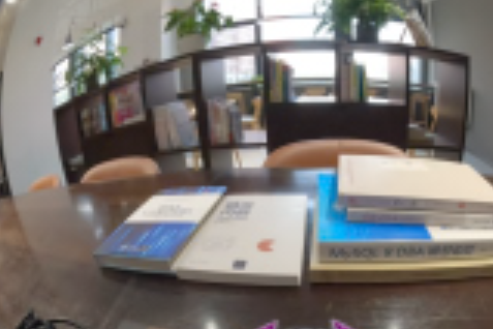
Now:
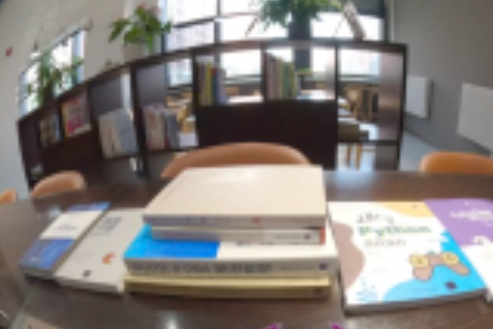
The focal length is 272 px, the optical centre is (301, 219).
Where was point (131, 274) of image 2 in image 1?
[322, 261]
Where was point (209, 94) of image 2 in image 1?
[280, 91]
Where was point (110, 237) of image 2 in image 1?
[249, 222]
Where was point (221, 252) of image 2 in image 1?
[432, 235]
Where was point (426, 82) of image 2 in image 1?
hidden
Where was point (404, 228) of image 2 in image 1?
out of view
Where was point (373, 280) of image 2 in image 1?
out of view
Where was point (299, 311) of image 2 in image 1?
[492, 287]
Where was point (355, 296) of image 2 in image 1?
out of view
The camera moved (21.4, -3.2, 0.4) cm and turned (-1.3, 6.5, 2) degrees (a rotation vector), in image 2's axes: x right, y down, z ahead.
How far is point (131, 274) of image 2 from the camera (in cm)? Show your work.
Match in image 1: (322, 261)
Lens distortion: too large to triangulate
Depth ≈ 30.5 cm
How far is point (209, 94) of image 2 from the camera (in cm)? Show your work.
Match in image 1: (280, 91)
Lens distortion: too large to triangulate
Depth ≈ 134.1 cm
